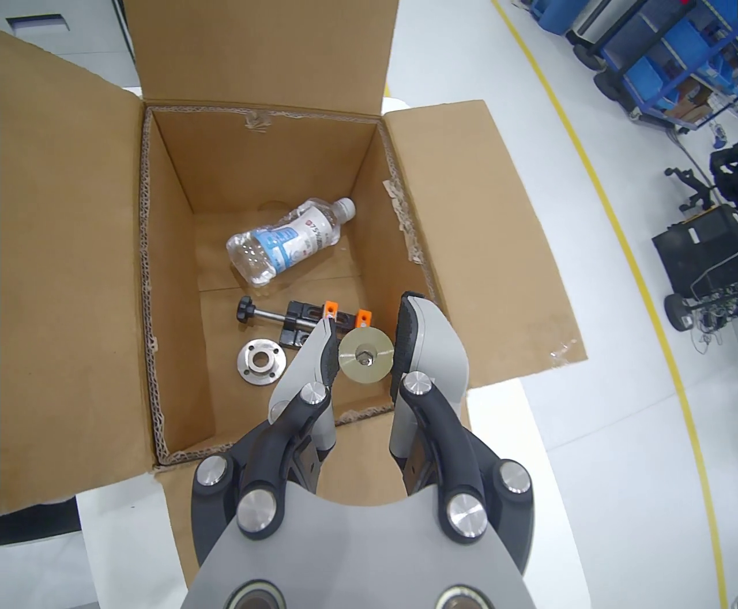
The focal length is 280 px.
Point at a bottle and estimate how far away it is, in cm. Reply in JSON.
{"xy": [262, 252], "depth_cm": 32.6}
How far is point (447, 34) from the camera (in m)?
1.818
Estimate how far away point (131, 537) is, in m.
0.263
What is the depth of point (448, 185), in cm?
28.0
